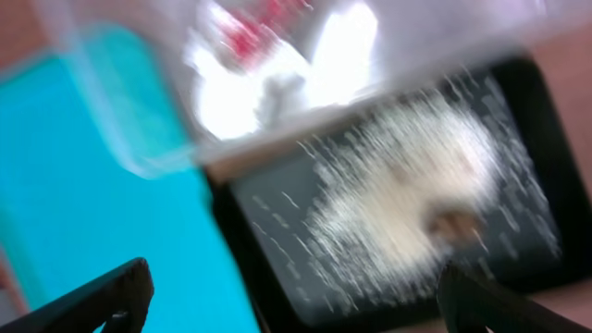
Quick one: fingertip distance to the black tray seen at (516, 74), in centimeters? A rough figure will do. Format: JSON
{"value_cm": 24}
